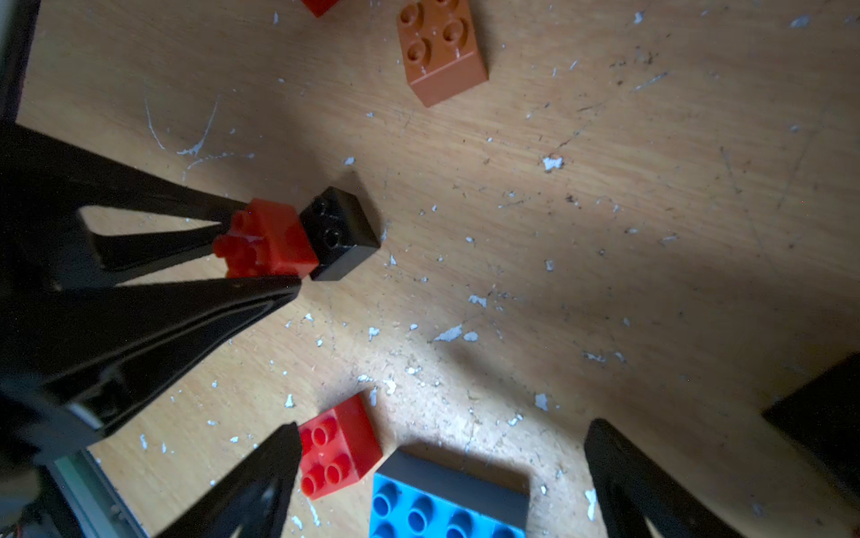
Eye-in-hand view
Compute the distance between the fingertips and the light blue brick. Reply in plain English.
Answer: The distance separating the light blue brick from the fingertips is 43 mm.
